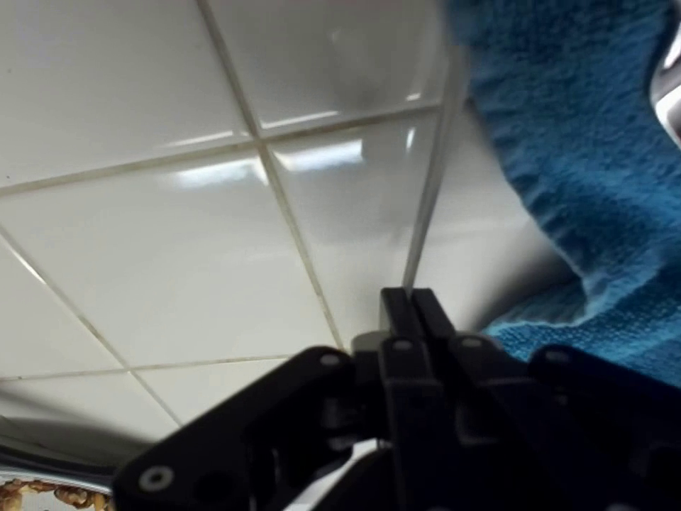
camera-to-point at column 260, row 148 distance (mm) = 158
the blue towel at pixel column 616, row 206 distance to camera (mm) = 159
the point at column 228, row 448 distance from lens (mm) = 91
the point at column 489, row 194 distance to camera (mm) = 166
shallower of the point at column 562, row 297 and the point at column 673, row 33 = point at column 673, row 33
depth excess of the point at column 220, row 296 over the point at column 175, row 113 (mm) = 60
